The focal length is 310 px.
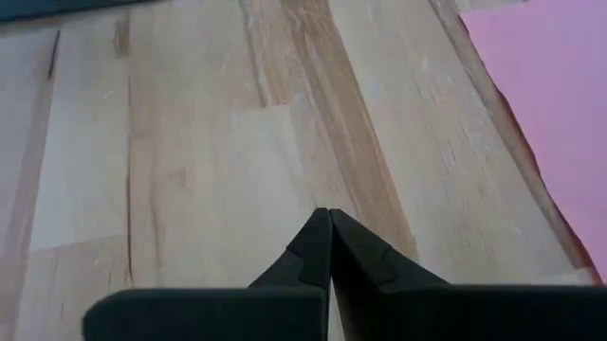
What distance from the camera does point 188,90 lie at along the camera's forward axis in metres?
0.180

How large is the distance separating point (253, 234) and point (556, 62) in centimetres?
20.9

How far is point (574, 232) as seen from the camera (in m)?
0.146

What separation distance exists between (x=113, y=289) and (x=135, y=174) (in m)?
0.056

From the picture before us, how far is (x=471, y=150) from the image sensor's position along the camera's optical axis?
164 millimetres

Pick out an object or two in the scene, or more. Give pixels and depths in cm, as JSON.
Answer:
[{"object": "pink sheet", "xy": [549, 104], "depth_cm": 17.6}]

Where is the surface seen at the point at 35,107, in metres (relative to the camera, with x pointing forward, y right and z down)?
(0.176, -0.151, -0.038)

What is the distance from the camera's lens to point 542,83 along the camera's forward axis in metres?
0.182

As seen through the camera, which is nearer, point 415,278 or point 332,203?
point 415,278

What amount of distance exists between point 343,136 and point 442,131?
0.055 meters

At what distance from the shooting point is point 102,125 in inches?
6.74

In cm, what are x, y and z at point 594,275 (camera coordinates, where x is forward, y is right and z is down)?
(13.9, 13.3, 4.6)

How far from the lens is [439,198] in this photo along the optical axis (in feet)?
0.503

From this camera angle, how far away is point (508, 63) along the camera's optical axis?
18.8 cm

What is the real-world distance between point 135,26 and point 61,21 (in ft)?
0.168

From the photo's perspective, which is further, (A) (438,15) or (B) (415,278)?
(A) (438,15)

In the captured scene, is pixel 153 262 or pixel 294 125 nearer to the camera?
pixel 153 262

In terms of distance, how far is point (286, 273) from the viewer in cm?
6.3
